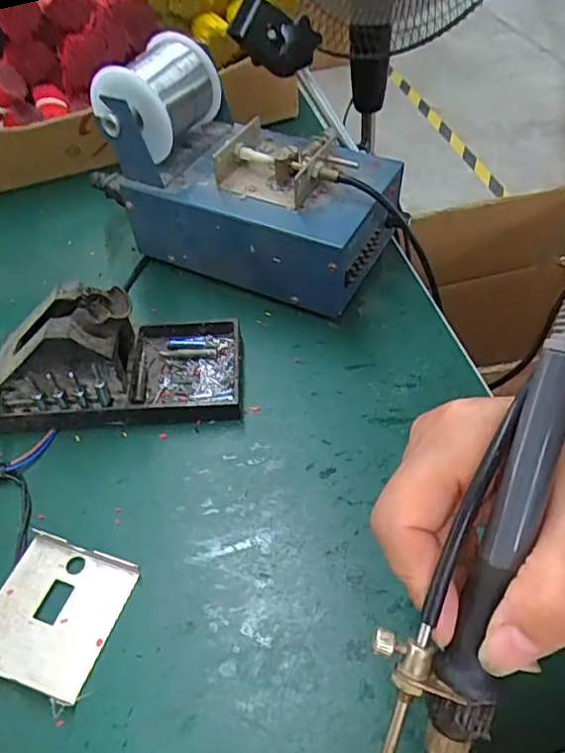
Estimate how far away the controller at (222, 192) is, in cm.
43.3
